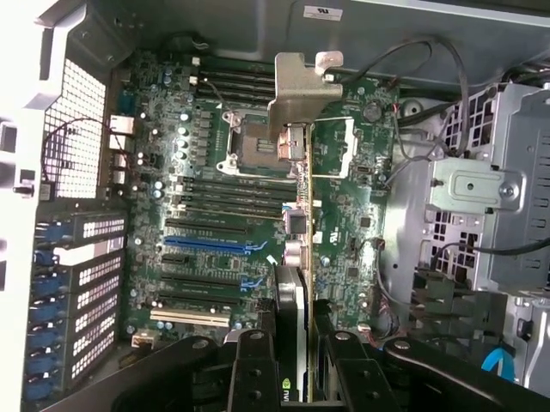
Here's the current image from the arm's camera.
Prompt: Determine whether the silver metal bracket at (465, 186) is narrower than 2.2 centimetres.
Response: No

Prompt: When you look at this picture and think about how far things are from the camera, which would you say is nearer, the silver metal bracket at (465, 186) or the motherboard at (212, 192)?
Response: silver metal bracket

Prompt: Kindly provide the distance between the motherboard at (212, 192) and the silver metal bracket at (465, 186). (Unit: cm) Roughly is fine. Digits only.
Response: 25

